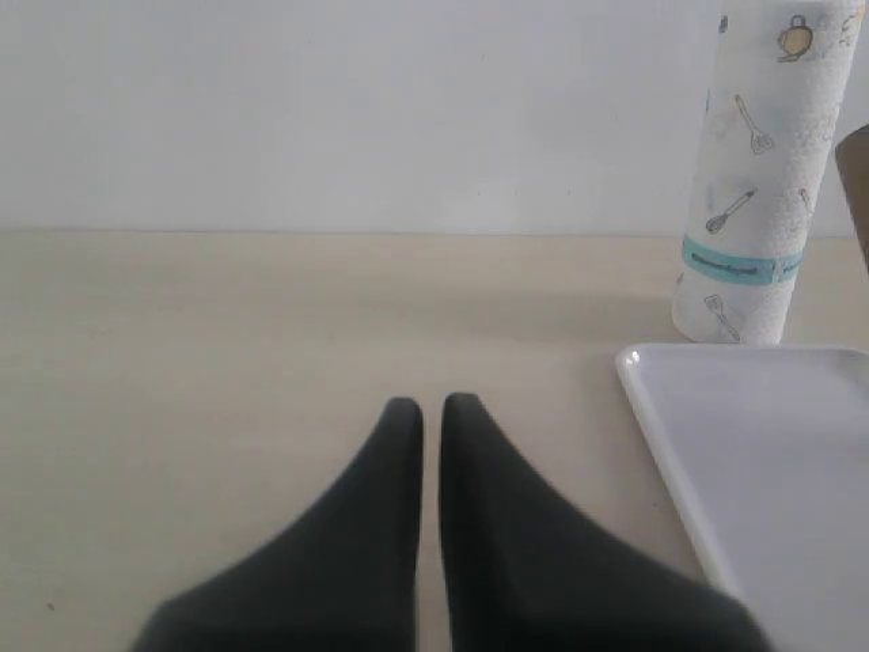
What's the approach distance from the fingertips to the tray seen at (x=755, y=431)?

0.265 m forward.

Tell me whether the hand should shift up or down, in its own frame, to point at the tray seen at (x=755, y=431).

It's down.

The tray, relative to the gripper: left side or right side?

Confirmed: right.

